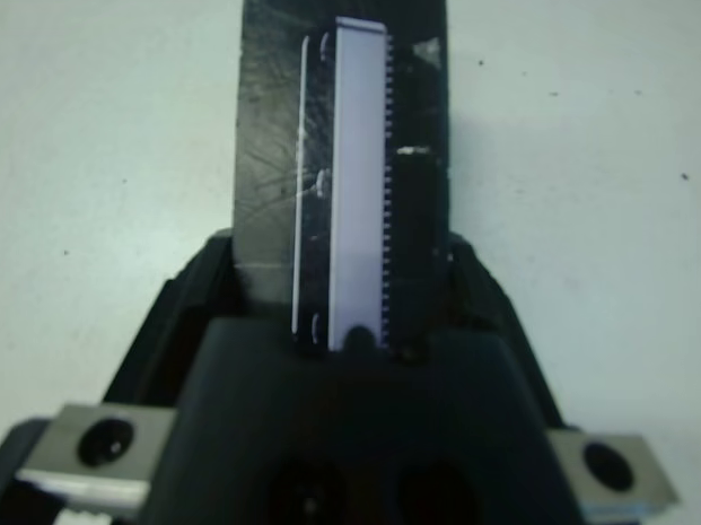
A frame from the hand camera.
The strip near column 360, row 184 nearer to the lens than pixel column 86, row 130? yes
what is distance of pixel column 581, row 386 to the camera around 11 centimetres
Tell which is farther away: pixel column 395, row 180 or pixel column 594, row 227. pixel column 594, row 227
Please tell me the depth of pixel column 621, row 353 as seen from the camera. around 11 centimetres
Estimate how far from the lens pixel column 67, row 67 is. around 12 centimetres
